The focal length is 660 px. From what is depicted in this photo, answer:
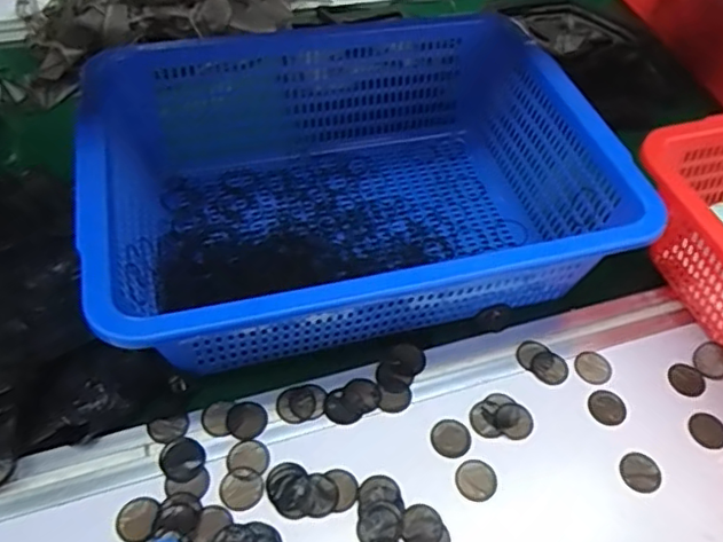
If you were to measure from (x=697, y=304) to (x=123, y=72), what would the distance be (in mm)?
497

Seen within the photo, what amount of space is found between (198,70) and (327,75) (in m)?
0.115

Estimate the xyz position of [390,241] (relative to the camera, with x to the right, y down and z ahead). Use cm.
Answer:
(2.5, -2.7, 58.2)

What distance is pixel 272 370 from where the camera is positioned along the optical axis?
0.490 m

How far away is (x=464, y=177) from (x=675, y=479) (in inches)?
12.52

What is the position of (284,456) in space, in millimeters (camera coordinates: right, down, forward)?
(-51, 124, 453)

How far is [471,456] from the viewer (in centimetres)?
46.0

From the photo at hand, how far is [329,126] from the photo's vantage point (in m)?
0.633

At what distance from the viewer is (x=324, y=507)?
0.434m

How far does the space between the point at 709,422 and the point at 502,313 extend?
0.169 metres

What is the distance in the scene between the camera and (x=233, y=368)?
1.584 feet

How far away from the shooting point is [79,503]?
0.429 m

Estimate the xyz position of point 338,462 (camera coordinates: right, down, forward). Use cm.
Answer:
(-1.5, 12.8, 45.1)

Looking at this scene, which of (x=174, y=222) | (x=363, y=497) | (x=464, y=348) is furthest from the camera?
(x=174, y=222)

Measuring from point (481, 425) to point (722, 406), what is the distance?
0.184 meters

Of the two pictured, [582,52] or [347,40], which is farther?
[582,52]

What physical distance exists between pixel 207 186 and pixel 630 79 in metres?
0.443

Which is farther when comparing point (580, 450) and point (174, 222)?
point (174, 222)

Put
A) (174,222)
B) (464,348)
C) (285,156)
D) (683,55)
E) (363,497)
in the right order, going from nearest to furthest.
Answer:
1. (363,497)
2. (464,348)
3. (174,222)
4. (285,156)
5. (683,55)

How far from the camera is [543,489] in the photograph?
44.8 cm

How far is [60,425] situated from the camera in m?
0.444

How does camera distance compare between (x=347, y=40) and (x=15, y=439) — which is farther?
(x=347, y=40)

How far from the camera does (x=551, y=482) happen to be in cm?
45.1
